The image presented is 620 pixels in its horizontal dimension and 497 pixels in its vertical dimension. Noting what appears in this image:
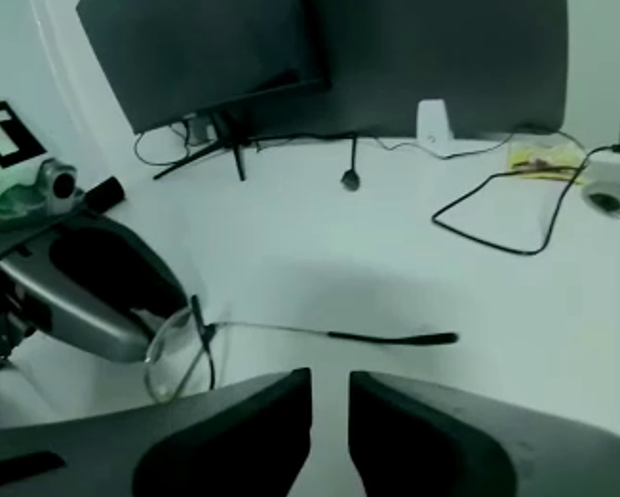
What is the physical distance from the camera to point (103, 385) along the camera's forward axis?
0.19 metres

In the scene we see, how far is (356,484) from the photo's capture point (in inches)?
4.05

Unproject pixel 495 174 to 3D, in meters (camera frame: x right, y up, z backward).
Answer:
(0.190, 0.075, -0.256)

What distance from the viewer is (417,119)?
352mm

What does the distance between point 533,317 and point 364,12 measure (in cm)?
37.7

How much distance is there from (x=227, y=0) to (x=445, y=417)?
1.479 ft

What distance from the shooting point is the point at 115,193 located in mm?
553

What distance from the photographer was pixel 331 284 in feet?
0.67

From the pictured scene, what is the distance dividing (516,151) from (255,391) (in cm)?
34.5

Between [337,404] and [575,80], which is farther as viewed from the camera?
[575,80]

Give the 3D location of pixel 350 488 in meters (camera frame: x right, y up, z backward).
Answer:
(0.016, -0.101, -0.102)

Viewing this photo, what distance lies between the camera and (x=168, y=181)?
56.4cm

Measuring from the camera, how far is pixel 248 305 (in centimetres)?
21.2

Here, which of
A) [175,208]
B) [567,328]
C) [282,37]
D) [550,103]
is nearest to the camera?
[567,328]

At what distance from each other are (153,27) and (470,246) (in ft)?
1.90

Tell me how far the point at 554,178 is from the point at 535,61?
13.0 centimetres

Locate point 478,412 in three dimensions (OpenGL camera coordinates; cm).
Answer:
(4.5, -4.6, -6.6)

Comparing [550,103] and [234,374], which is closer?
[234,374]

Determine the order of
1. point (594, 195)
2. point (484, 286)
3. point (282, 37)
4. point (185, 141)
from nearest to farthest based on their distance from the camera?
1. point (484, 286)
2. point (594, 195)
3. point (282, 37)
4. point (185, 141)

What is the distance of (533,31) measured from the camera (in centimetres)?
19.8

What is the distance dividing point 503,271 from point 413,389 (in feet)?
0.41

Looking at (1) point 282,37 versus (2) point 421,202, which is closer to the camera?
(2) point 421,202

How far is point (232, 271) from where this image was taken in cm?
25.2
